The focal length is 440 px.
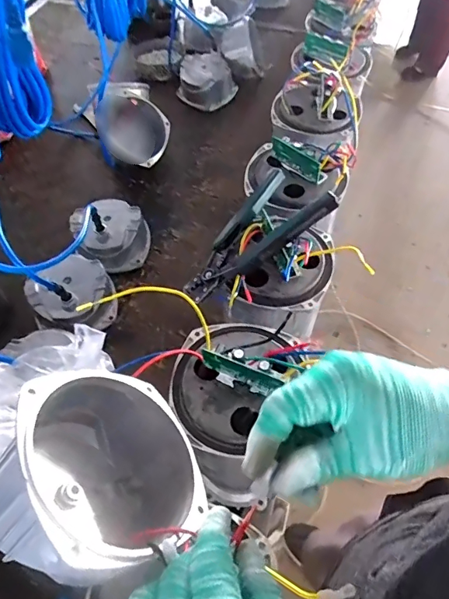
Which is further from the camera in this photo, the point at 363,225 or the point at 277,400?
the point at 363,225

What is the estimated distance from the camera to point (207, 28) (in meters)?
1.05

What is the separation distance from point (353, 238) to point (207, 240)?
1.15 meters

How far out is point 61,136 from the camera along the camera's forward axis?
105.7cm

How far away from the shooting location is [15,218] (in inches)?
35.59

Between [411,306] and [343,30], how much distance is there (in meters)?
1.25

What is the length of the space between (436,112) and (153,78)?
2015mm

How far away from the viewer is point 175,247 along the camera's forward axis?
834 millimetres

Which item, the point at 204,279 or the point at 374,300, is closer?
the point at 204,279

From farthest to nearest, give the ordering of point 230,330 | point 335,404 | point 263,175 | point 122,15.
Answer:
point 122,15, point 263,175, point 230,330, point 335,404

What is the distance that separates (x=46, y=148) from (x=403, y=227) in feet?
4.72

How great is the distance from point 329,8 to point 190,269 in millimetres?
554

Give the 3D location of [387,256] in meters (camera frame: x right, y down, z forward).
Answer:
(0.700, -0.185, 1.891)

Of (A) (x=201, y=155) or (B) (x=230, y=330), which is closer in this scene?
(B) (x=230, y=330)

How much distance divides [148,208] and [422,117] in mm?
2228

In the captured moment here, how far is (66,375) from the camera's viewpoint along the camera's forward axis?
317 millimetres

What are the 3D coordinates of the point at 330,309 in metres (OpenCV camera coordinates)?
(0.405, 0.037, 1.682)

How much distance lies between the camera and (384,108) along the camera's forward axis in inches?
99.98

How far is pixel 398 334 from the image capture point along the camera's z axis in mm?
1700

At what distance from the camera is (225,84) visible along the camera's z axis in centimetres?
107.4

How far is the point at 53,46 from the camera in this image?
132.4cm

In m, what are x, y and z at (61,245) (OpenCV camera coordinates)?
(-0.319, -0.106, 0.863)

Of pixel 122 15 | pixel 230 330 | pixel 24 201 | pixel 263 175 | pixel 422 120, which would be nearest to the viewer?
pixel 230 330
